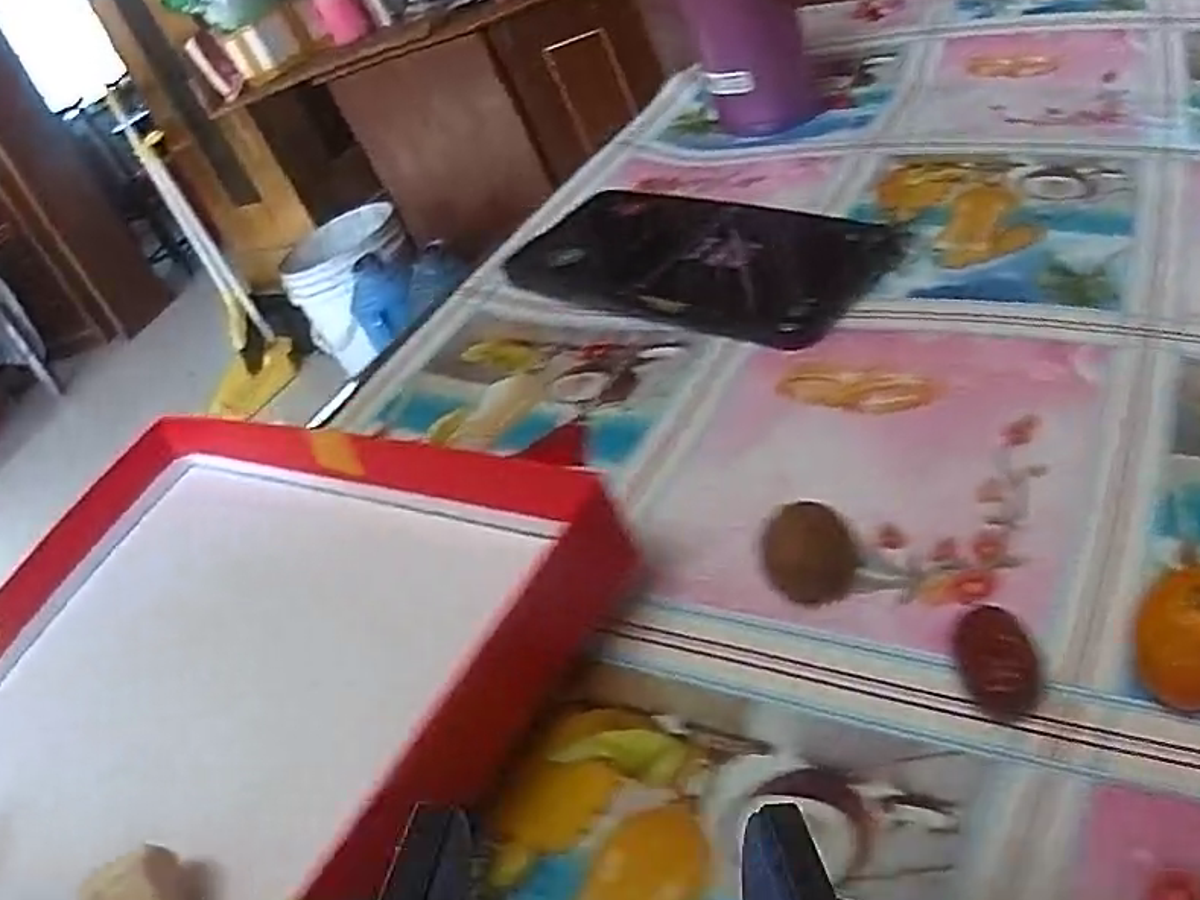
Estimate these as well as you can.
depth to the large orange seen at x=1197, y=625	0.161m
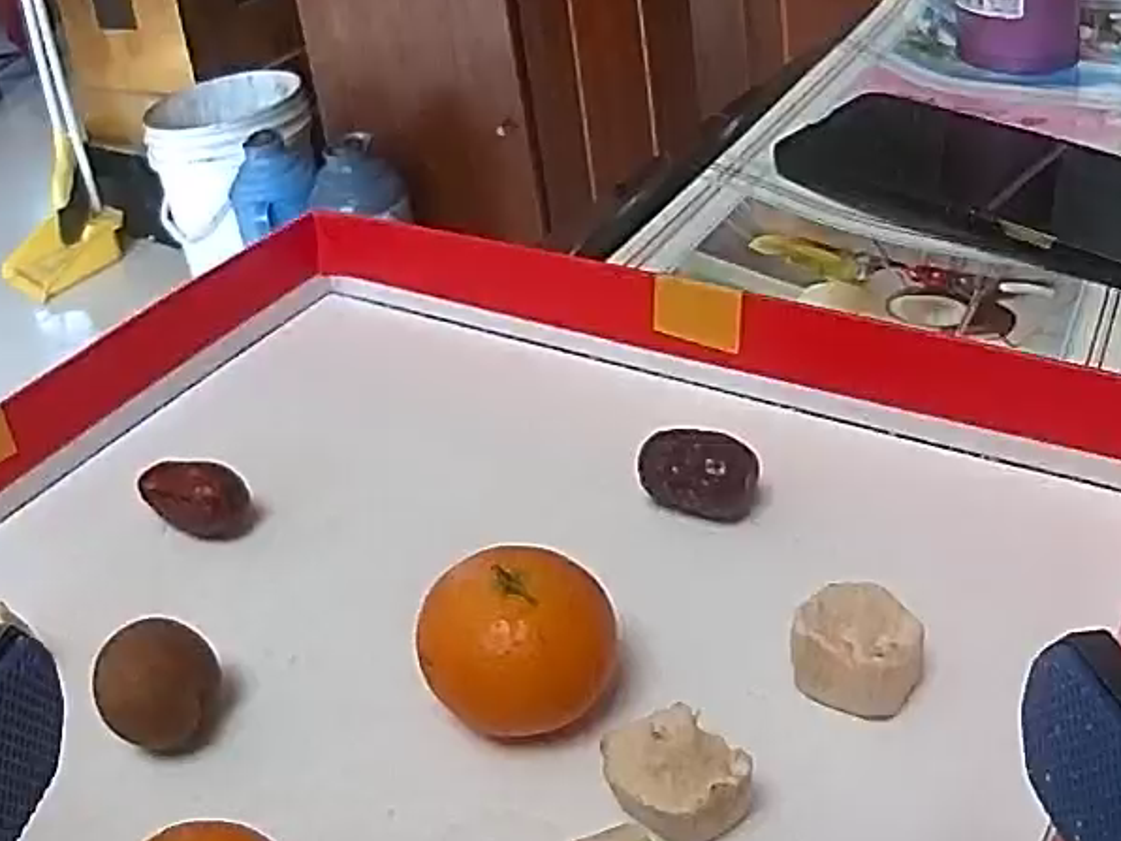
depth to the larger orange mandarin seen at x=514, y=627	0.188m
